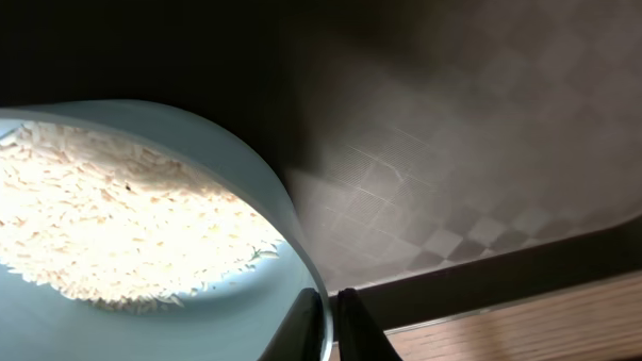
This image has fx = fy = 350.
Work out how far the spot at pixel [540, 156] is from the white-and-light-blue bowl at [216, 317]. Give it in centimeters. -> 13.6
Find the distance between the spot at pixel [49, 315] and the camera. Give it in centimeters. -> 13.0
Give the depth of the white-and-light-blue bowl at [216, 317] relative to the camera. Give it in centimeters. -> 13.8
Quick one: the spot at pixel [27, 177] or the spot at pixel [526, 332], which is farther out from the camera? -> spot at pixel [526, 332]
